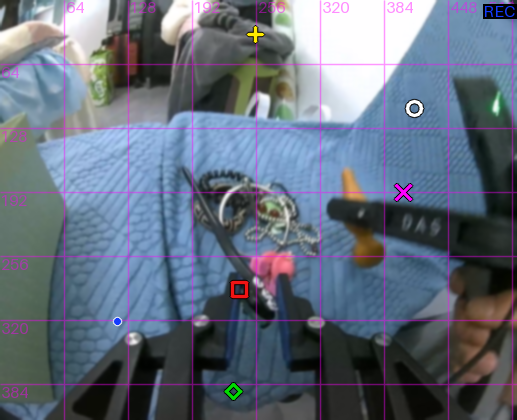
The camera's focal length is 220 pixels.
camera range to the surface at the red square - 0.102 metres
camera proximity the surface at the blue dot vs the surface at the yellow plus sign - the surface at the blue dot
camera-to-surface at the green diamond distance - 0.108 metres
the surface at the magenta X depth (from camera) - 0.309 metres
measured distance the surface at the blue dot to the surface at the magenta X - 0.402 metres
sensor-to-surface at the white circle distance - 0.286 metres
